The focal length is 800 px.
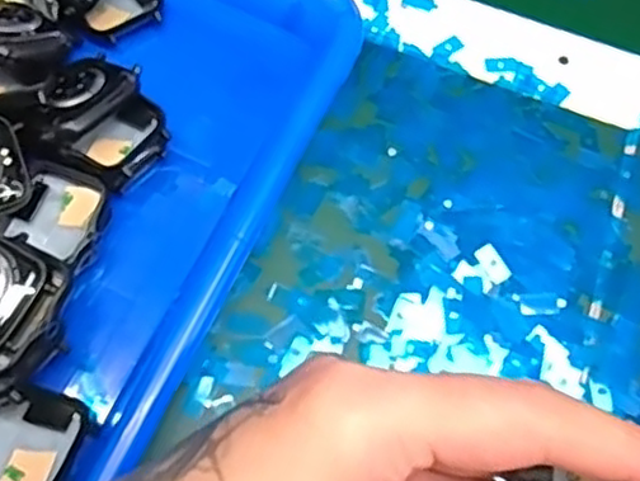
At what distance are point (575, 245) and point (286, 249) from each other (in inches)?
4.65

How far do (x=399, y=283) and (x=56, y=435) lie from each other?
13.7 cm

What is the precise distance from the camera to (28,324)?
0.271 metres

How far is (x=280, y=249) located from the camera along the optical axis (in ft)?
1.050

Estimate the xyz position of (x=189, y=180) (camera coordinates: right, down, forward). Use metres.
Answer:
(-0.053, -0.025, 0.323)

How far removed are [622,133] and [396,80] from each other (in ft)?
0.333

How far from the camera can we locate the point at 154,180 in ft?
1.058

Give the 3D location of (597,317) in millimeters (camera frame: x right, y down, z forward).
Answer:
(109, 30, 320)

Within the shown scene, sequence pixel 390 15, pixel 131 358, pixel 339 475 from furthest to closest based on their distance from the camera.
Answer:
1. pixel 390 15
2. pixel 131 358
3. pixel 339 475

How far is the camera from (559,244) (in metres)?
0.328

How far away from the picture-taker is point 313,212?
32.6 cm

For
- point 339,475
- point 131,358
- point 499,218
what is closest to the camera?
point 339,475

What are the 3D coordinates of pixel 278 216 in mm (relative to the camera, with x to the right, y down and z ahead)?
(-17, -10, 324)

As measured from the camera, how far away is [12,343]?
0.268 m

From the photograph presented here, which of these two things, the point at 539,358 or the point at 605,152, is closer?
the point at 539,358

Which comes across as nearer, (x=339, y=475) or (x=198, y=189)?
(x=339, y=475)

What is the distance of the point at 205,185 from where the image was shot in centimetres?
32.2

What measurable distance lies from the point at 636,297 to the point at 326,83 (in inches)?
5.94

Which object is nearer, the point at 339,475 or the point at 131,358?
the point at 339,475

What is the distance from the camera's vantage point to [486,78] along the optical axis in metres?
0.354

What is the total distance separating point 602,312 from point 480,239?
0.055 metres

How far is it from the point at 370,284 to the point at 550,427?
143 millimetres

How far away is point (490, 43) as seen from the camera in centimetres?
36.0
